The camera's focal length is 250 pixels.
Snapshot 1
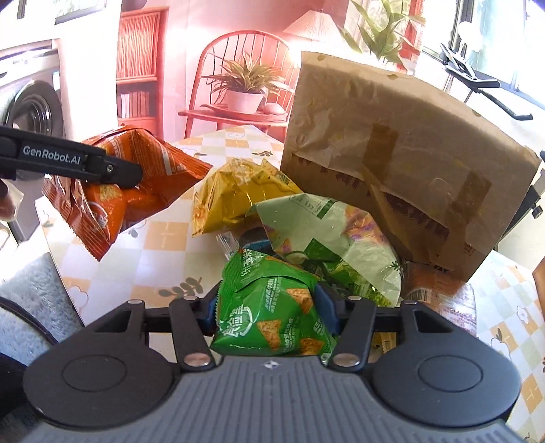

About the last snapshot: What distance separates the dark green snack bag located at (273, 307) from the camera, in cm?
It's roughly 10.4 centimetres from the lens.
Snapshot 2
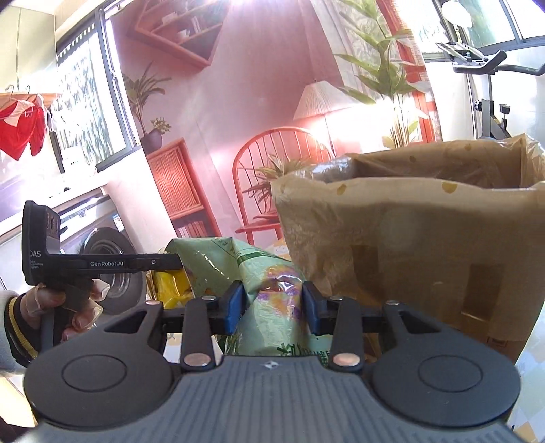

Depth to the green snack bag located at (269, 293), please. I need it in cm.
Close to 11.6 centimetres.
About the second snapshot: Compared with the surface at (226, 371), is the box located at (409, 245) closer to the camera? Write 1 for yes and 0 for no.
0
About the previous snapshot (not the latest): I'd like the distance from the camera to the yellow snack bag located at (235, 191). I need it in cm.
Its depth is about 26.9 centimetres.
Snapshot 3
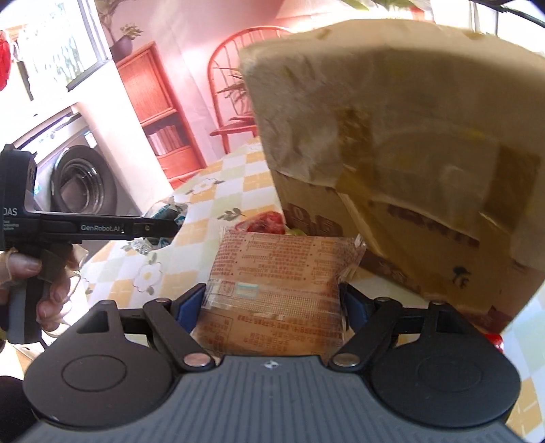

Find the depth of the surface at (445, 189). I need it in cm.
Around 12.9 centimetres.
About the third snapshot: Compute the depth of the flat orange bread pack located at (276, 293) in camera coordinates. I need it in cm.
11.2 centimetres, roughly.
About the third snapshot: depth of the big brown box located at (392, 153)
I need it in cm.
14.6 centimetres, roughly.
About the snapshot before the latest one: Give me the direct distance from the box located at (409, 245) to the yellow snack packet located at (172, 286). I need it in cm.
I get 23.6 centimetres.
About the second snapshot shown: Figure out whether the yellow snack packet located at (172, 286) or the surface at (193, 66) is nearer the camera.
The yellow snack packet located at (172, 286) is the nearer one.
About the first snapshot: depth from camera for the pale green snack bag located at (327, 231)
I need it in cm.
Its depth is about 19.9 centimetres.
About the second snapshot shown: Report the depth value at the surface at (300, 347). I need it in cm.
The surface at (300, 347) sits about 9.9 centimetres away.
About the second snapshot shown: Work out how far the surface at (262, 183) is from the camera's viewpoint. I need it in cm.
96.9 centimetres, roughly.
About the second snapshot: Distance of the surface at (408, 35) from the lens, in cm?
69.3 centimetres from the camera.
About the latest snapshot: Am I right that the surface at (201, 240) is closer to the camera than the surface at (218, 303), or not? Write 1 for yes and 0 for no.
0
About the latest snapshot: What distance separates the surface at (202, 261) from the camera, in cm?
Maybe 33.7 centimetres.
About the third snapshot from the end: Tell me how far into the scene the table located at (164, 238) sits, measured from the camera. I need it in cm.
Around 29.7 centimetres.
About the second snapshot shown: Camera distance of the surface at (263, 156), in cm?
Its depth is about 92.8 centimetres.
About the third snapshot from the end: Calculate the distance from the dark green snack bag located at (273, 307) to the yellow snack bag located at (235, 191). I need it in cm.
18.4 centimetres
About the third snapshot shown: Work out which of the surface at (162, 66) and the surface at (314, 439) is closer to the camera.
It looks like the surface at (314, 439) is nearer.
